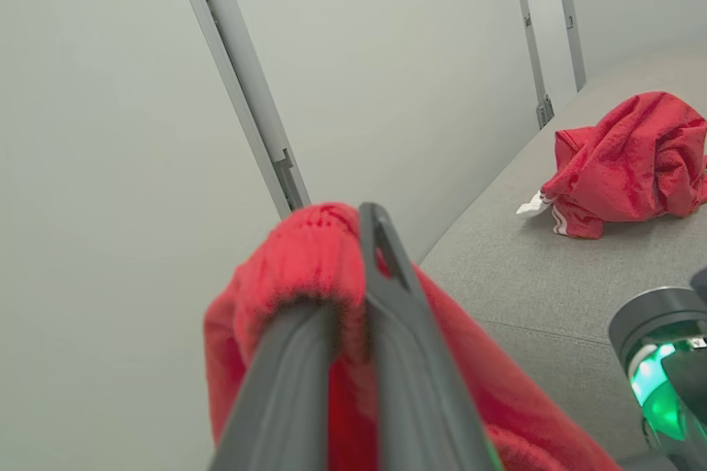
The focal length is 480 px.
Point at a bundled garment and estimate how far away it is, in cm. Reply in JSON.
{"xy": [628, 162], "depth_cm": 48.5}
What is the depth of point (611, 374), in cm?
41.7
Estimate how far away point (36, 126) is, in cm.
52.5
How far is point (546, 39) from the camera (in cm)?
152.0
